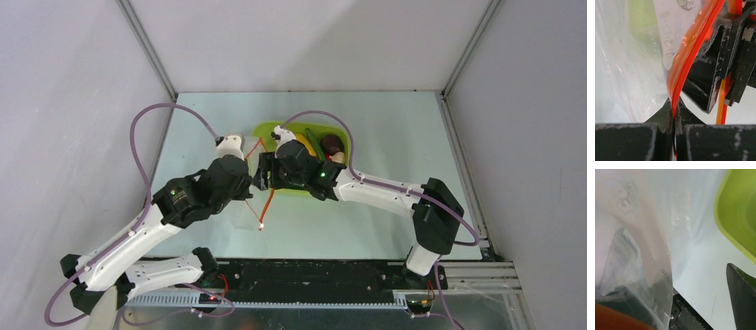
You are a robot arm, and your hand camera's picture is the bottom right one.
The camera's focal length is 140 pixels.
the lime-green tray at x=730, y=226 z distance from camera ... 24.1 centimetres
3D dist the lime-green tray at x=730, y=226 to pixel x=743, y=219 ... 5.3 centimetres
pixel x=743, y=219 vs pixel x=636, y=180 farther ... pixel x=636, y=180
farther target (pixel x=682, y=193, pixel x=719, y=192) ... pixel x=682, y=193
